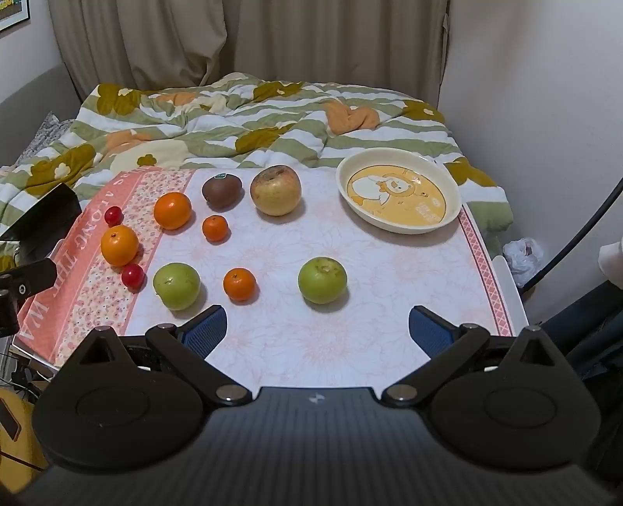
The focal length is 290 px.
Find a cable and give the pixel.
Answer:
[576, 241]

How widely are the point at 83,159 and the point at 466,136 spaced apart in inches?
62.61

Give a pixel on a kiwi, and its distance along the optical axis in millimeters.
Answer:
(220, 191), 409 millimeters

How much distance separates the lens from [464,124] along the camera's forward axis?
110.5 cm

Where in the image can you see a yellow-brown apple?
(275, 190)

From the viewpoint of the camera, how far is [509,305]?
11.77 inches

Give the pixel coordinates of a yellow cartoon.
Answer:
[396, 191]

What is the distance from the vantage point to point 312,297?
30.5 centimetres

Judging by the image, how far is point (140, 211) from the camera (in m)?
0.42

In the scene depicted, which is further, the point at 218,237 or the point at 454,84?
the point at 454,84

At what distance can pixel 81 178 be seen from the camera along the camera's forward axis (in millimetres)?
790

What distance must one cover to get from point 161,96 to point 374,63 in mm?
1084

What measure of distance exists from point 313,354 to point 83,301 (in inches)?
12.77

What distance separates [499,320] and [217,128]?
38.99 inches

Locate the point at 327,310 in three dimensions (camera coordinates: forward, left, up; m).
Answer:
(0.323, -0.013, -0.080)

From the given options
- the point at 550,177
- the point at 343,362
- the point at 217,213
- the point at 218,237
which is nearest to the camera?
the point at 343,362

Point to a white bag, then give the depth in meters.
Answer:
(522, 255), 0.719 meters

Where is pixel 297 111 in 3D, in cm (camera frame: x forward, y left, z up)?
(104.0, 6.8, 48.9)

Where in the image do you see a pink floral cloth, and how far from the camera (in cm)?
[295, 343], 29.6 cm

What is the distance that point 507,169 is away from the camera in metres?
0.84

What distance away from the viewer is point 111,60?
1.08 m

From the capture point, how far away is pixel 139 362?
0.08 metres
